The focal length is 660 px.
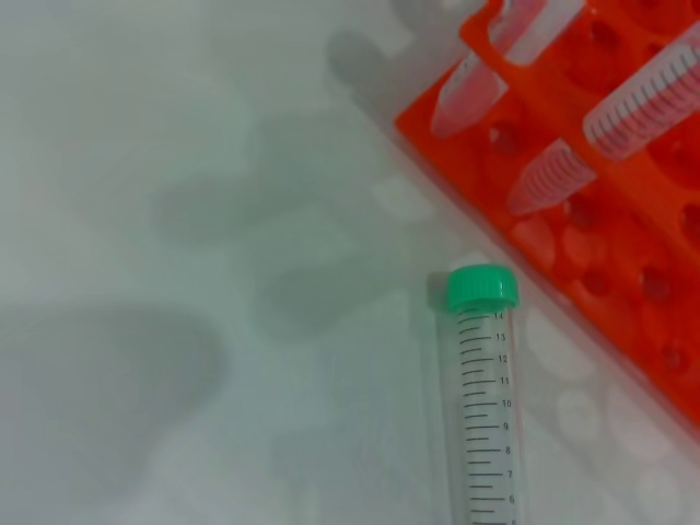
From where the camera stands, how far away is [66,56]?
0.623 ft

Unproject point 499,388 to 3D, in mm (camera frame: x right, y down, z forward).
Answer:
(47, 37, 201)

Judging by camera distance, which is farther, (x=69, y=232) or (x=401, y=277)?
(x=401, y=277)

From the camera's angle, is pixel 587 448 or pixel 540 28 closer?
pixel 540 28

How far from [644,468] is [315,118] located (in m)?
0.15

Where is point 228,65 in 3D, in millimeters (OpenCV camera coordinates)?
(-35, -62, 206)

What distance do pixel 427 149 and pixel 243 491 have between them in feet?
0.38

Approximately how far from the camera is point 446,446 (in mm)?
192

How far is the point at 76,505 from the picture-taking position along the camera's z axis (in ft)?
0.52

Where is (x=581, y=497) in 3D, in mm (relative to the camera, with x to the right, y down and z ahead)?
(72, 70, 203)

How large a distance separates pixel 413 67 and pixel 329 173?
0.05m

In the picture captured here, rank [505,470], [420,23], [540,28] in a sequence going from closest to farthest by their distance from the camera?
[540,28] → [505,470] → [420,23]

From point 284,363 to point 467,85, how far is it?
9.4cm

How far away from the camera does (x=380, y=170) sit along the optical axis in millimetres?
213

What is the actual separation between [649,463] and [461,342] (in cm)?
7.3

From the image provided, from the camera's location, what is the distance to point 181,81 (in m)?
0.20

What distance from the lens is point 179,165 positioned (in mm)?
191

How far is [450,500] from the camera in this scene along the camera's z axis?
187 mm

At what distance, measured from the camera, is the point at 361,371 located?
191 mm

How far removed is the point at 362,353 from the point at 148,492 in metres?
0.07

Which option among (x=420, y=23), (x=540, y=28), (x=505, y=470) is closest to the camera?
(x=540, y=28)

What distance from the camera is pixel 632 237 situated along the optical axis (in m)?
0.23

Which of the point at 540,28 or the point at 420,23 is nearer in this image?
the point at 540,28
